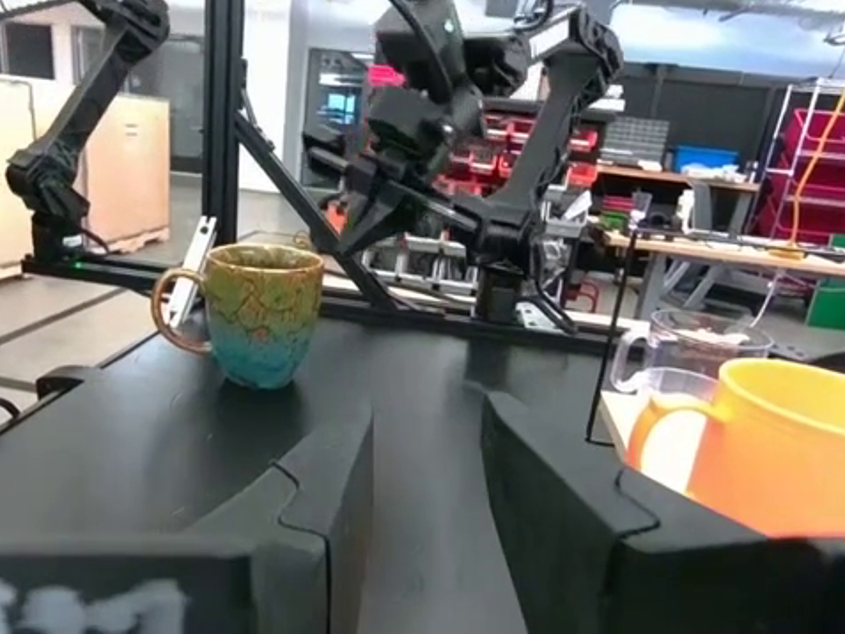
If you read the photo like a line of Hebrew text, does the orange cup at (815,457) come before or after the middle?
before
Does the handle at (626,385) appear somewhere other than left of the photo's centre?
yes
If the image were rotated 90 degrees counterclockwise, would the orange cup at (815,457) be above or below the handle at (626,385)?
above
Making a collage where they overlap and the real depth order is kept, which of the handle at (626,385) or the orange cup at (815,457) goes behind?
the handle
